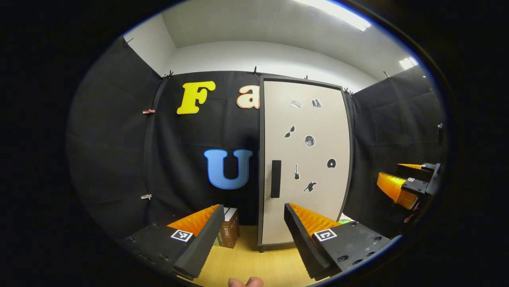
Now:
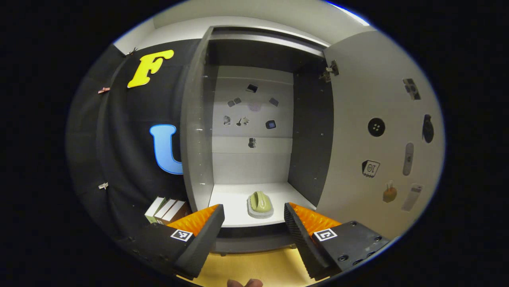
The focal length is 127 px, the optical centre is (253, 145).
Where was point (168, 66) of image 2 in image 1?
[213, 98]
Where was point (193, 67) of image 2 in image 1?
[263, 119]
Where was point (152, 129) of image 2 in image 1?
[206, 152]
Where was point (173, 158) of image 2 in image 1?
[224, 176]
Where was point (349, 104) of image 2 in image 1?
[351, 135]
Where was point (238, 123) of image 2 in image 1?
hidden
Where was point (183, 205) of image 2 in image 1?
[235, 211]
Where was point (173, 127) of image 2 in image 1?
[225, 152]
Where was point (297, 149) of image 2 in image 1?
hidden
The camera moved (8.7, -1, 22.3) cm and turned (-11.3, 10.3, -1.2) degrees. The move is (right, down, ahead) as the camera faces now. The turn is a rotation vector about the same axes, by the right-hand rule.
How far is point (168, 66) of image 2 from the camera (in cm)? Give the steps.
Same point in image 1: (213, 98)
Lens distortion: too large to triangulate
Depth by eye ≈ 49.3 cm
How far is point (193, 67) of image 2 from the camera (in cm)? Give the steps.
Same point in image 1: (263, 119)
Lens distortion: too large to triangulate
Depth by eye ≈ 19.7 cm
